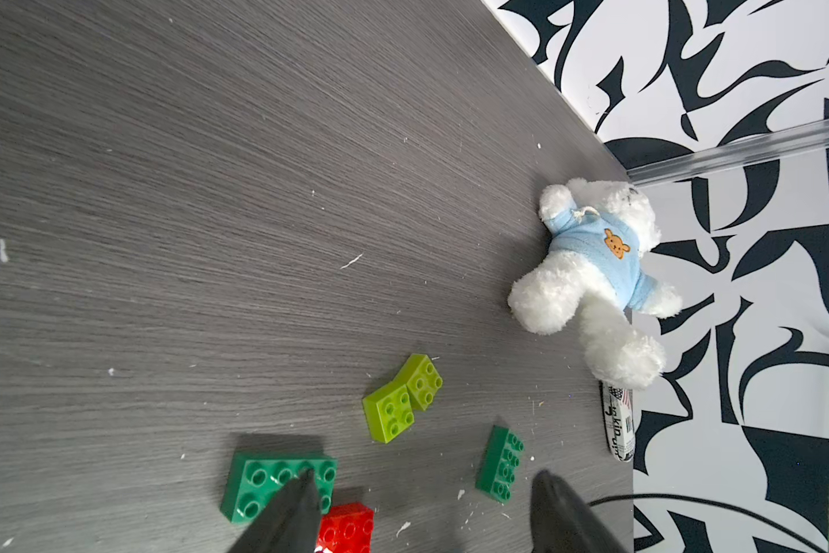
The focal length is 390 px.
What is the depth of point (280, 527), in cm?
8.2
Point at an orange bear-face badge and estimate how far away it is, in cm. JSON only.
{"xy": [616, 245], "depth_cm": 48.5}
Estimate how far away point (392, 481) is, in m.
0.320
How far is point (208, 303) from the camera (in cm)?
23.0
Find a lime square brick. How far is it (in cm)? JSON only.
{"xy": [386, 404], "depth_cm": 29.3}
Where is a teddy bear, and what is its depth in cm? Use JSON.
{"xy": [589, 276], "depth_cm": 46.8}
